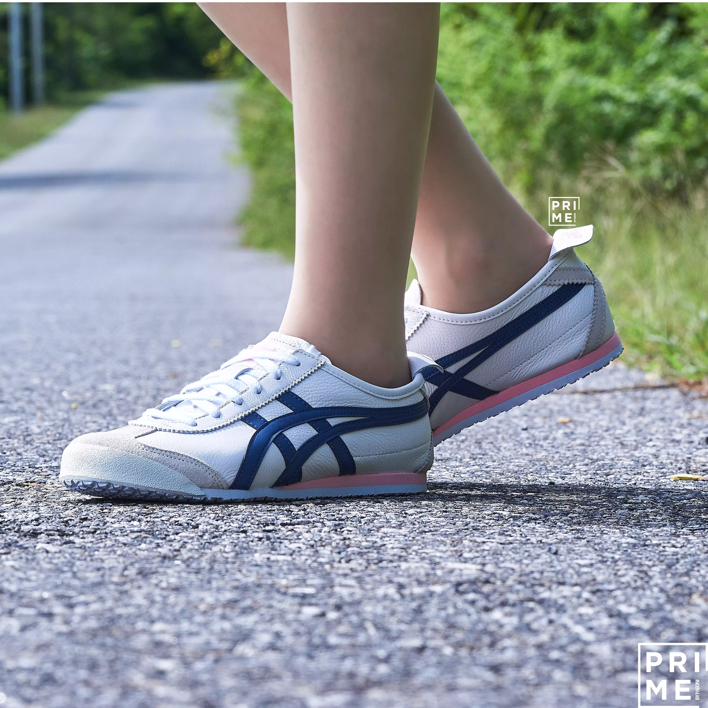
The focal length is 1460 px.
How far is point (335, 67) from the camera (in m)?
0.98
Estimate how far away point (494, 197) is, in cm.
113.4
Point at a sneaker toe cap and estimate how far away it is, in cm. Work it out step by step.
Pixel: (120, 466)
Endpoints: (64, 450), (203, 491)
Size in pixels = sqrt((203 - 64)**2 + (491 - 450)**2) = 145 px
True size ~ 9.7 cm
Depth = focal length * true size / size in pixels = 1460 * 9.7 / 145 = 97.7 cm
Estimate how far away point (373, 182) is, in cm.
99.4
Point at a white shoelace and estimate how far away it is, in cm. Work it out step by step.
Pixel: (223, 387)
Endpoints: (149, 416), (291, 354)
Size in pixels = sqrt((291 - 149)**2 + (416 - 354)**2) = 155 px
True size ~ 10.9 cm
Depth = focal length * true size / size in pixels = 1460 * 10.9 / 155 = 102.7 cm
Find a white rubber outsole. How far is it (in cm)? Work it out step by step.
Pixel: (282, 492)
Endpoints: (70, 489), (427, 486)
Size in pixels = sqrt((427 - 70)**2 + (489 - 486)**2) = 357 px
True size ~ 24.8 cm
Depth = focal length * true size / size in pixels = 1460 * 24.8 / 357 = 101.4 cm
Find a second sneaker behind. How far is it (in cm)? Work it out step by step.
Pixel: (514, 340)
Endpoints: (427, 389), (603, 292)
Size in pixels = sqrt((603 - 427)**2 + (389 - 292)**2) = 201 px
True size ~ 15.4 cm
Depth = focal length * true size / size in pixels = 1460 * 15.4 / 201 = 111.9 cm
